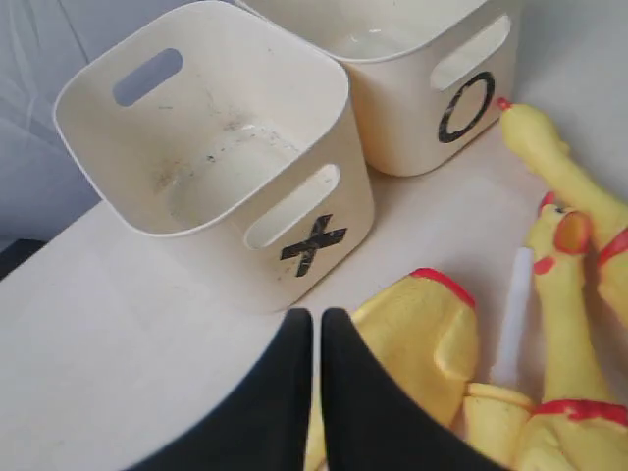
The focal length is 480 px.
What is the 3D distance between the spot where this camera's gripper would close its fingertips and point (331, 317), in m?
0.013

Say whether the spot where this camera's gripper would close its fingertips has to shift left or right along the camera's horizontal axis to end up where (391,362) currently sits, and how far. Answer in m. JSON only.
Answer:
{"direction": "right", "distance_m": 0.044}

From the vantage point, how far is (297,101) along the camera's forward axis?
16.31 inches

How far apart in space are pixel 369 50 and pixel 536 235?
0.313 m

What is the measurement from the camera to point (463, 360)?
0.998 ft

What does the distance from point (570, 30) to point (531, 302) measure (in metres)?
0.319

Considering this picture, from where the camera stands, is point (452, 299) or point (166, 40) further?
point (166, 40)

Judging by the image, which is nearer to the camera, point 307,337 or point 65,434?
point 307,337

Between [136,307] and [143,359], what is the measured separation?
0.180 ft

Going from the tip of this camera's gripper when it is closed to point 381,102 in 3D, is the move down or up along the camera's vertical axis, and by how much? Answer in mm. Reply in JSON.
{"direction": "up", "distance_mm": 115}

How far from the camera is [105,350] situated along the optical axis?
16.88 inches

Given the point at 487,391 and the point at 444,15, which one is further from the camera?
the point at 444,15

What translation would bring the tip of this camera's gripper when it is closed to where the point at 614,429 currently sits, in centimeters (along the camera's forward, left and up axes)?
(12.1, -14.8, -7.5)

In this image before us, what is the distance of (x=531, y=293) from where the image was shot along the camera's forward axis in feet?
1.104

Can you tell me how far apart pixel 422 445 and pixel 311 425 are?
0.280m

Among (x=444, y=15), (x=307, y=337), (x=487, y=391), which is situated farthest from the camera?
(x=444, y=15)

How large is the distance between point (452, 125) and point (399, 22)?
19.9cm

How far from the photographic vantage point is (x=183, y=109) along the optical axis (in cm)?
49.5

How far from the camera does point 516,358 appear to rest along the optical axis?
12.23 inches

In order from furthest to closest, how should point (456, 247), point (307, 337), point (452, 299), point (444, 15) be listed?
point (444, 15), point (456, 247), point (452, 299), point (307, 337)

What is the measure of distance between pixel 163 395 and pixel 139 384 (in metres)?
0.027

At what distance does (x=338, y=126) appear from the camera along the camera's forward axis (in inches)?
11.85

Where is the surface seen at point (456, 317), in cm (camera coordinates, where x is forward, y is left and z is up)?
(31.4, -9.3, -6.7)

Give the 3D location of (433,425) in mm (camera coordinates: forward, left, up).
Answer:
(71, -17, -31)

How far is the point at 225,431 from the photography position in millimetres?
68

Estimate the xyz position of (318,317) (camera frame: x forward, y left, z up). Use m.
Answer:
(0.386, -0.004, -0.083)

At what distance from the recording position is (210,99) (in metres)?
0.505
